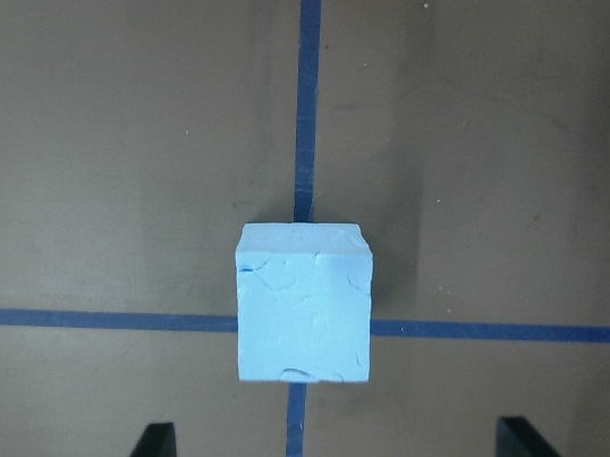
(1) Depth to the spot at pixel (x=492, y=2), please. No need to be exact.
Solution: The range from the camera to the spot at pixel (x=492, y=2) is 26cm.
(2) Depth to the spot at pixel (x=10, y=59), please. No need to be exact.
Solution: The range from the camera to the spot at pixel (x=10, y=59) is 26cm.
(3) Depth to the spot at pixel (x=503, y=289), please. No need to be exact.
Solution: The range from the camera to the spot at pixel (x=503, y=289) is 29cm.
